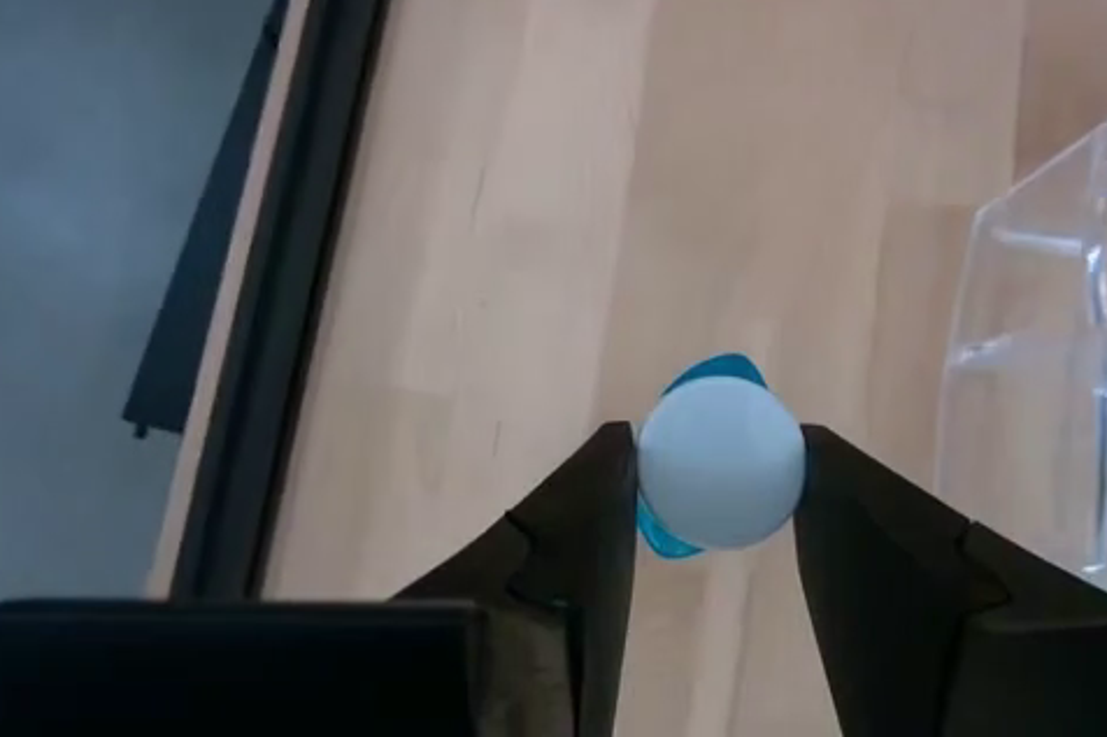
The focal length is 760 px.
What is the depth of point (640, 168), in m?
0.273
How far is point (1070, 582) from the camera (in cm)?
6.3
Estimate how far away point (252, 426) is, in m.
0.238
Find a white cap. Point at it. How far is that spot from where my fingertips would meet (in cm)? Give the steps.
Where the fingertips would meet: at (711, 457), depth: about 11.0 cm
White cap: at (719, 461), depth: about 9.7 cm
Ahead = object depth - fingertip depth = 9.7 - 11.0 = -1.3 cm
Right of the fingertips: about 0.0 cm
Down from the fingertips: about -0.2 cm
Distance = sqrt(ahead^2 + right^2 + down^2) = sqrt((-1.3)^2 + 0.0^2 + (-0.2)^2) = 1.3 cm
